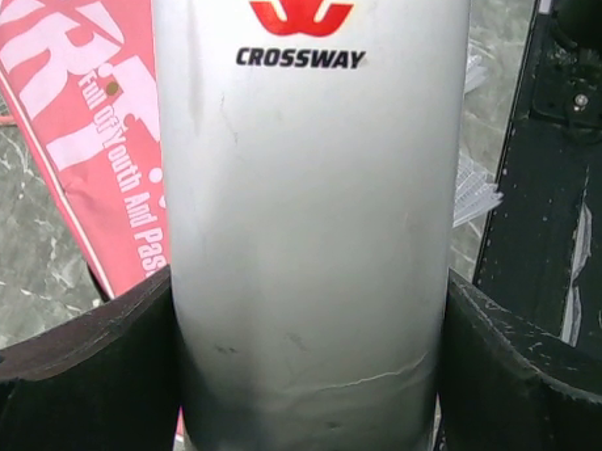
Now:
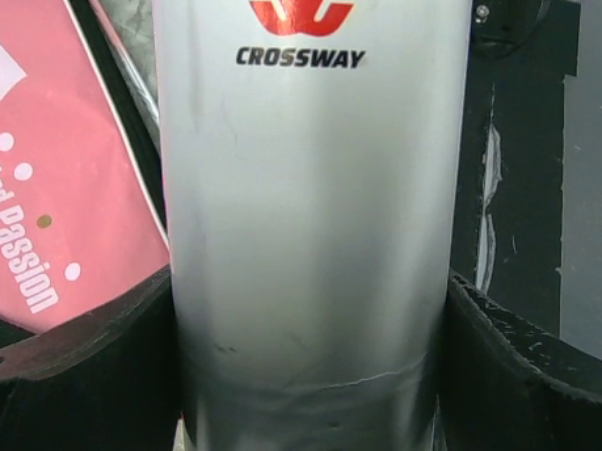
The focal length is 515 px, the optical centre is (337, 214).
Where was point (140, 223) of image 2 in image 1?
hidden
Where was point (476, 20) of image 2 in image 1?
[574, 106]
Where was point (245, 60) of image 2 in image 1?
moved
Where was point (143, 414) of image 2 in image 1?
on the gripper
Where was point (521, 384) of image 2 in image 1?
on the gripper
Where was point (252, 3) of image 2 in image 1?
moved
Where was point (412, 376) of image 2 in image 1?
on the gripper
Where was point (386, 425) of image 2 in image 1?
moved
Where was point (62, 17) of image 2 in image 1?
hidden
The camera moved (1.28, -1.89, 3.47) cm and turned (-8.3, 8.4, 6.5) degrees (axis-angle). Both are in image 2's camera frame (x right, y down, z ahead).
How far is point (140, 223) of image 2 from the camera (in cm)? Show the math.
Same point in image 1: hidden, so can't triangulate
Depth ≈ 29.3 cm
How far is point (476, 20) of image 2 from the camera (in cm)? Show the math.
Same point in image 1: (574, 106)
Lens distortion: small
Without the rotation = (574, 106) rotated by (8.3, -8.4, -6.5) degrees = (478, 11)
Disparity in y = 11 - 20 = -9 px, too small to triangulate
Depth ≈ 37.8 cm
